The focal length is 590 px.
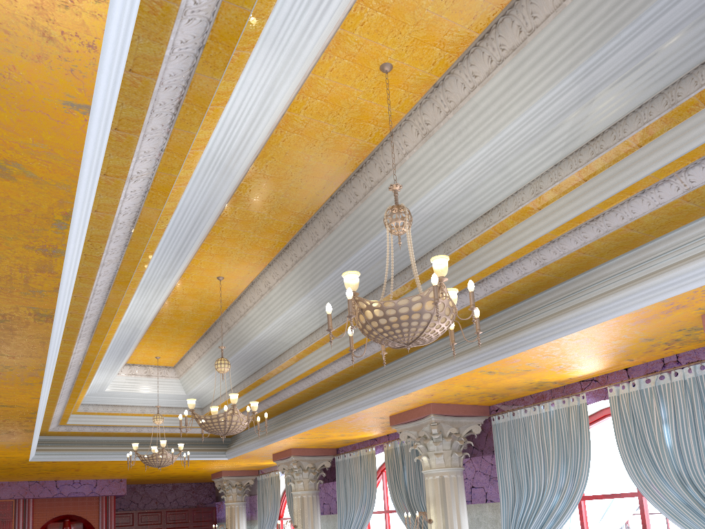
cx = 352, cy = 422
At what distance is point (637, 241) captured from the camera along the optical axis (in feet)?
15.4

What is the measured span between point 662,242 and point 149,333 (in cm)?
761

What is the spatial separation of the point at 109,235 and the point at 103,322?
217 cm

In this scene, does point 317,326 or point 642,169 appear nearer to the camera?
point 642,169

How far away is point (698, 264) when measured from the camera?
13.5 feet

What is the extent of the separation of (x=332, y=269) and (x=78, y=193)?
4.09 m

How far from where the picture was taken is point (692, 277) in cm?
420

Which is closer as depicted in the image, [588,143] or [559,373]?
[588,143]

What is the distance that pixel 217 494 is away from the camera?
2020 centimetres

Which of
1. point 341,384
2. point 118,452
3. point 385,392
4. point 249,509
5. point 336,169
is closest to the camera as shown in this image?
point 336,169

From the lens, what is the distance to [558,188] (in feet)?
14.5

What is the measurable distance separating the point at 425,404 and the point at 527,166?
4.03m

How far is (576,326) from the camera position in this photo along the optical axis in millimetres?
5089

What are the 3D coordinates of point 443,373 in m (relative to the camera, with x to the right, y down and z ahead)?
(1.02, -0.56, 6.66)

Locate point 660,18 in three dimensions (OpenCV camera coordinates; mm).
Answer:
(1747, -2291, 3344)

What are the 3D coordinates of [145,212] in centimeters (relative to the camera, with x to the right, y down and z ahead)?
(-140, -143, 400)

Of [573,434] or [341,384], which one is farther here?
[341,384]

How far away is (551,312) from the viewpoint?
5396 mm

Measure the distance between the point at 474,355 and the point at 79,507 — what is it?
1395cm

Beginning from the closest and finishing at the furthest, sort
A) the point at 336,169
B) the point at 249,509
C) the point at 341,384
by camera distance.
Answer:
the point at 336,169 → the point at 341,384 → the point at 249,509

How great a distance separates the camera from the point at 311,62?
12.6 feet

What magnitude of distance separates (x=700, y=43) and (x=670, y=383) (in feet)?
11.5

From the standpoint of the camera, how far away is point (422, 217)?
5399mm
